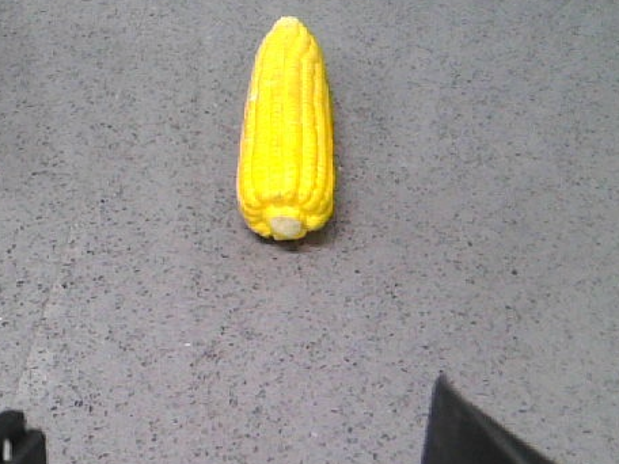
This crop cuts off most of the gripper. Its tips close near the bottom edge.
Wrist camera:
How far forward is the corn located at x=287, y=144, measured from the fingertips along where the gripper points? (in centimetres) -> Something like 25.0 centimetres.
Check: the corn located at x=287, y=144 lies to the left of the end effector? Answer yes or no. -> No.
